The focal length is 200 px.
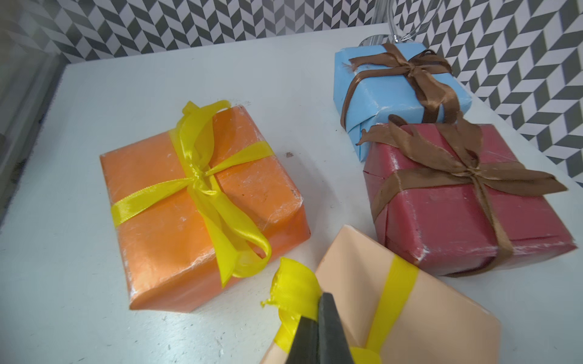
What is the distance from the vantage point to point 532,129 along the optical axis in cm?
32.7

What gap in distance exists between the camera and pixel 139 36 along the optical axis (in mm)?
409

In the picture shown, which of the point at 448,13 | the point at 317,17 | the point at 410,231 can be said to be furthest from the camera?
the point at 317,17

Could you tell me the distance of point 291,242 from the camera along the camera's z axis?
207 millimetres

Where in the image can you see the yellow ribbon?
(293, 289)

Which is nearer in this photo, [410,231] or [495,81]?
[410,231]

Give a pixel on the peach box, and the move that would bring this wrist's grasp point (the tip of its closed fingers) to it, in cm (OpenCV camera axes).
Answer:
(441,315), offset (9.3, 3.2, 4.8)

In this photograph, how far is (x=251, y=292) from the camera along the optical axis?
7.83 inches

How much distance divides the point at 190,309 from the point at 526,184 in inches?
12.48

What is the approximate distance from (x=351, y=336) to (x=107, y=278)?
0.237m

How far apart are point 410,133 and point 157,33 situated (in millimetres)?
517

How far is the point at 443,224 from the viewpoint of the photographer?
163 mm

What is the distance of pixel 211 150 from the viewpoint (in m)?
0.187

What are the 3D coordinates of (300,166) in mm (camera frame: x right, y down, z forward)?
(-1, -27, 283)

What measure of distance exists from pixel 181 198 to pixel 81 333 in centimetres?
14.7

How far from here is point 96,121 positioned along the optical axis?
12.49 inches

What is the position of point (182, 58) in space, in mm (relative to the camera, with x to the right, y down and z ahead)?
(-250, -254, 428)

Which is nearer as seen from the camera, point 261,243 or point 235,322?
point 261,243

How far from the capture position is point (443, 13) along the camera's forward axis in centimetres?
41.8
